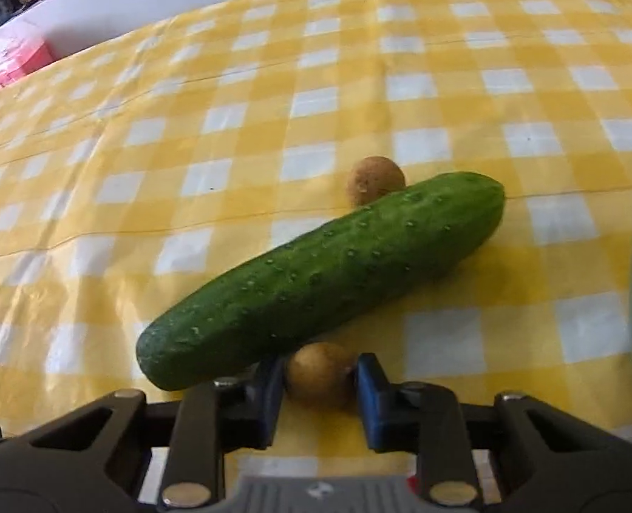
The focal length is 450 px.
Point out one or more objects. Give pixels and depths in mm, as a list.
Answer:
- counter (237, 139): 275 mm
- small round brown fruit (319, 374): 130 mm
- long green bumpy cucumber (321, 278): 158 mm

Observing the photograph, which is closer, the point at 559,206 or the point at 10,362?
the point at 559,206

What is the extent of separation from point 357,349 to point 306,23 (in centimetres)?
29.5

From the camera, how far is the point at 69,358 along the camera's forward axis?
207mm

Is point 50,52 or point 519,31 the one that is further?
point 50,52

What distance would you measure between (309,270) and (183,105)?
21.8cm

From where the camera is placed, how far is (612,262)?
0.552ft

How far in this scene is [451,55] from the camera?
279 millimetres

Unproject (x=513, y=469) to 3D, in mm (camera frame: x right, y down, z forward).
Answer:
(35, 38, 70)

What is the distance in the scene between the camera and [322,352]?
13.5 centimetres

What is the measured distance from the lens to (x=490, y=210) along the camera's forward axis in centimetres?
16.3

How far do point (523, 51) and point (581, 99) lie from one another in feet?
0.206

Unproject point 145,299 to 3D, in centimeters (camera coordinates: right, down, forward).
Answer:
(-8.5, 2.1, 21.6)

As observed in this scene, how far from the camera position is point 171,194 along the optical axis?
0.259 meters

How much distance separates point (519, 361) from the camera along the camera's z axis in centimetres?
15.7

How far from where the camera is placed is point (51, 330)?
0.722ft

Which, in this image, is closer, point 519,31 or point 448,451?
point 448,451

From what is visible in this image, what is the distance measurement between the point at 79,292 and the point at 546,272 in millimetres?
235
